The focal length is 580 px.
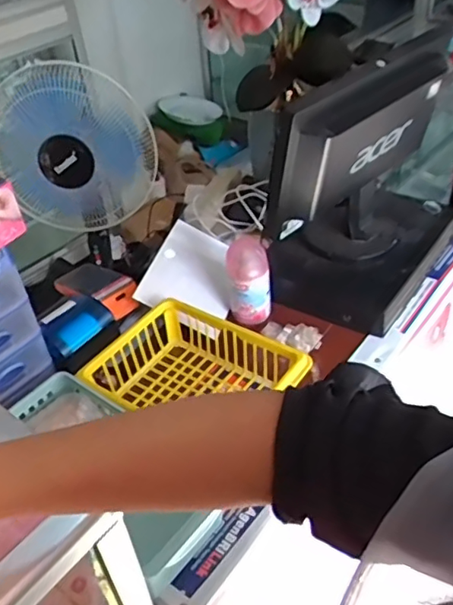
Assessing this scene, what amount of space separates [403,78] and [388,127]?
0.214 ft

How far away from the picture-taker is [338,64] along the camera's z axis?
2.930 ft

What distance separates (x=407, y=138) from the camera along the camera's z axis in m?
0.841

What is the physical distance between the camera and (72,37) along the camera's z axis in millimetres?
1940

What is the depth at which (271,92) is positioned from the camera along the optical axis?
3.241 feet

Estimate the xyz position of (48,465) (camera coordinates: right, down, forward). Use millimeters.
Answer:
(-106, 96, 338)

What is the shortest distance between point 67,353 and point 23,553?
41.6 cm

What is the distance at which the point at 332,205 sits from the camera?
89.9cm

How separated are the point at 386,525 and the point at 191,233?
28.70 inches

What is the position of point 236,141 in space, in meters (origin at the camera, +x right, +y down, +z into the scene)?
(0.044, -0.746, 2.685)

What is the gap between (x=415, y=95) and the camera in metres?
0.813

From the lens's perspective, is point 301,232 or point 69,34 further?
point 69,34

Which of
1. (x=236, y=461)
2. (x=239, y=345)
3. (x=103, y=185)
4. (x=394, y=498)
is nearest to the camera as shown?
(x=394, y=498)

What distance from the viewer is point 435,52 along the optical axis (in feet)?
2.728

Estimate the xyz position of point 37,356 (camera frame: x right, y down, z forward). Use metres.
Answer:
(-0.257, 0.073, 0.777)

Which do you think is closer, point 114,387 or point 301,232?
point 114,387

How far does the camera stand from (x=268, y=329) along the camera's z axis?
0.883 meters

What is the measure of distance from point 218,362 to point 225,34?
1.805ft

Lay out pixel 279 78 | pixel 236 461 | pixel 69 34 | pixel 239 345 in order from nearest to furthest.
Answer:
pixel 236 461 → pixel 239 345 → pixel 279 78 → pixel 69 34

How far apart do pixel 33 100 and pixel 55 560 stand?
1.176 meters

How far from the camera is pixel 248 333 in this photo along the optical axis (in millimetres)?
790

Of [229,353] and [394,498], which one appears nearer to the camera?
[394,498]

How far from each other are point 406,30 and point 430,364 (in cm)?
89.3
